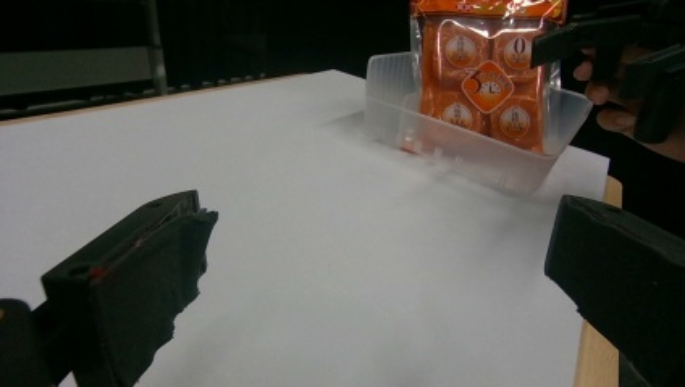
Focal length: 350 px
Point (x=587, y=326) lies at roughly 22.8 centimeters from the camera.
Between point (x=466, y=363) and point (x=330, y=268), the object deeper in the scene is point (x=330, y=268).
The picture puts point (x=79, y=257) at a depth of 6.1 centimeters.
